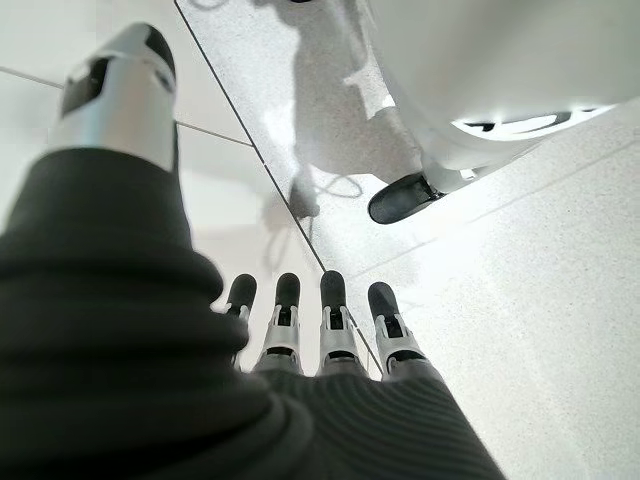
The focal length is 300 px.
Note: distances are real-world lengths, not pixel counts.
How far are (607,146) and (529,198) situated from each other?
5.13 inches

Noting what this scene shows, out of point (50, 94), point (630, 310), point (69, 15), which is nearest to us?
point (50, 94)

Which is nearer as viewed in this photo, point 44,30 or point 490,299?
point 44,30

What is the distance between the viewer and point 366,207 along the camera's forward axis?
0.55 meters

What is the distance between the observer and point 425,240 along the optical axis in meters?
0.54

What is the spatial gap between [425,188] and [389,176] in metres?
0.07

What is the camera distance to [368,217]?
0.55 m

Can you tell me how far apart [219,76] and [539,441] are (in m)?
0.90

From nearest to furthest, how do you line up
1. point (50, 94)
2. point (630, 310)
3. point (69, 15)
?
point (50, 94) < point (69, 15) < point (630, 310)

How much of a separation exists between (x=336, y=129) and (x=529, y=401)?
602 mm

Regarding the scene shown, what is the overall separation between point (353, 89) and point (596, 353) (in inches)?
24.08

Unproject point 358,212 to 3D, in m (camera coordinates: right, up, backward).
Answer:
(0.117, 0.057, -0.551)

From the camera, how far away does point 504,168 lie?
1.606 feet

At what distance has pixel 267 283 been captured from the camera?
0.31 meters

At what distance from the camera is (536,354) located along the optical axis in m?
0.52

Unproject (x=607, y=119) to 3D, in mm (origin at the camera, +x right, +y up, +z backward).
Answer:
(479, 191, -444)

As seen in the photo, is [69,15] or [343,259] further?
[343,259]

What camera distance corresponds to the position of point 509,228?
1.645ft

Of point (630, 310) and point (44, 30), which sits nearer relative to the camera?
point (44, 30)

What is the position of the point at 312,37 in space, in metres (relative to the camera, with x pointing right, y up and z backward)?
(0.029, 0.356, -0.513)

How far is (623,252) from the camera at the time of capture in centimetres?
46.5

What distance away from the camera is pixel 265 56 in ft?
1.74

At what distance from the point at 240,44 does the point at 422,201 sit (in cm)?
42.7
